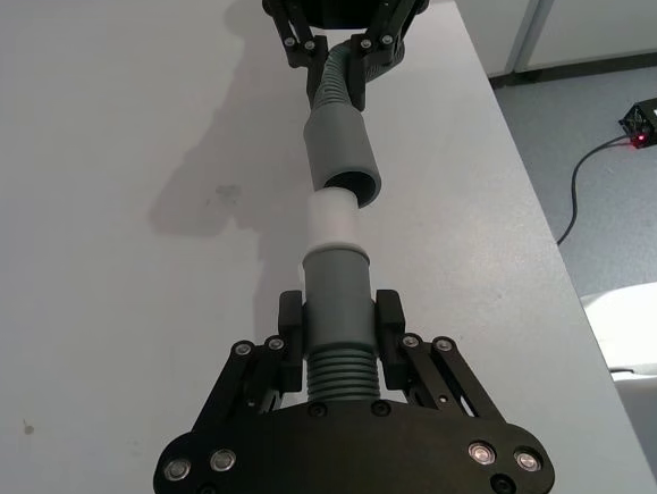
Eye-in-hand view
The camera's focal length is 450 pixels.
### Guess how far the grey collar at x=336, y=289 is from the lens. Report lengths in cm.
16.4

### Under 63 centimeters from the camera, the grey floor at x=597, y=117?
no

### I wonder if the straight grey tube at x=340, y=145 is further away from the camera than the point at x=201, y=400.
no

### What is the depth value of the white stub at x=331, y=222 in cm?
17.7

